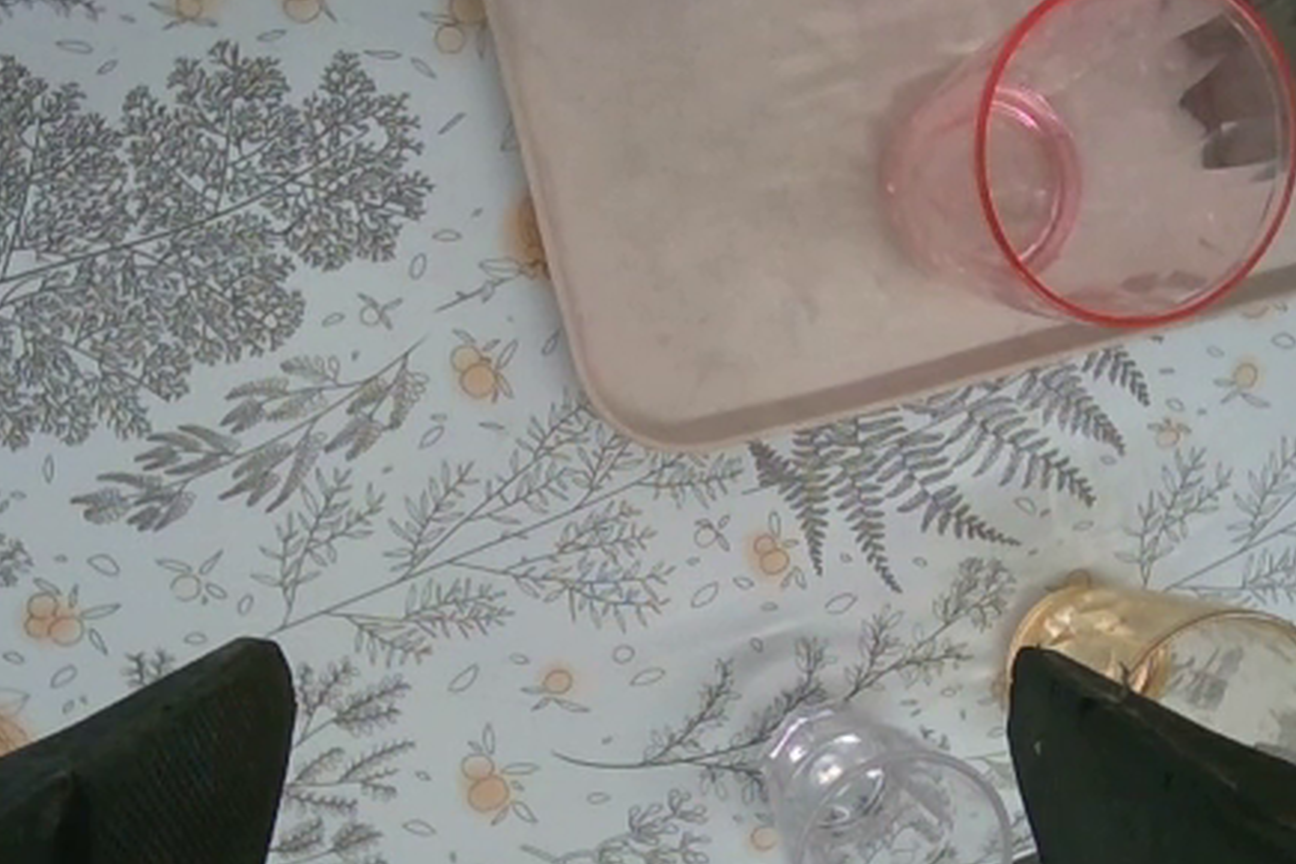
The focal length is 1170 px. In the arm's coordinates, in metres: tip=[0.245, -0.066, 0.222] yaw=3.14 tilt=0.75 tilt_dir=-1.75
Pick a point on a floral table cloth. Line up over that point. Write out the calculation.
Floral table cloth: at (126, 332)
Spot straight below the gripper: (545, 490)
Error right in the picture ≈ -0.120 m
Error up in the picture ≈ 0.049 m
Picture right, in the arm's axes = (cos(yaw), sin(yaw)) = (cos(3.14), sin(3.14)) = (-1.000, 0.002)
Picture up, in the arm's axes = (-sin(yaw), cos(yaw)) = (-0.002, -1.000)
Move = error right * picture right + error up * picture up = -0.120 * (-1.000, 0.002) + 0.049 * (-0.002, -1.000) = (0.120, -0.049) m
Goal = tip + move = (0.245, -0.066) + (0.120, -0.049) = (0.365, -0.115) m
Distance to move = sqrt(0.120^2 + (-0.049)^2) = 0.130 m
Lined up before the move (within 0.02 m)? 0.130 >= 0.02, so no
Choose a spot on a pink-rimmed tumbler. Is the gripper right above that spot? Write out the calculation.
Pink-rimmed tumbler: at (895, 832)
Spot straight below the gripper: (545, 490)
Error right in the picture ≈ 0.115 m
Error up in the picture ≈ -0.119 m
Picture right, in the arm's axes = (cos(yaw), sin(yaw)) = (cos(3.14), sin(3.14)) = (-1.000, 0.002)
Picture up, in the arm's axes = (-sin(yaw), cos(yaw)) = (-0.002, -1.000)
Move = error right * picture right + error up * picture up = 0.115 * (-1.000, 0.002) + (-0.119) * (-0.002, -1.000) = (-0.115, 0.119) m
Goal = tip + move = (0.245, -0.066) + (-0.115, 0.119) = (0.130, 0.053) m
Distance to move = sqrt((-0.115)^2 + 0.119^2) = 0.165 m
Lined up (within 0.02 m)? 0.165 >= 0.02, so no
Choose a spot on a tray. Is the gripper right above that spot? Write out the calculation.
Tray: at (716, 40)
Spot straight below the gripper: (545, 490)
Error right in the picture ≈ 0.053 m
Error up in the picture ≈ 0.133 m
Picture right, in the arm's axes = (cos(yaw), sin(yaw)) = (cos(3.14), sin(3.14)) = (-1.000, 0.002)
Picture up, in the arm's axes = (-sin(yaw), cos(yaw)) = (-0.002, -1.000)
Move = error right * picture right + error up * picture up = 0.053 * (-1.000, 0.002) + 0.133 * (-0.002, -1.000) = (-0.053, -0.133) m
Goal = tip + move = (0.245, -0.066) + (-0.053, -0.133) = (0.192, -0.199) m
Distance to move = sqrt((-0.053)^2 + (-0.133)^2) = 0.143 m
Lined up (within 0.02 m)? 0.143 >= 0.02, so no
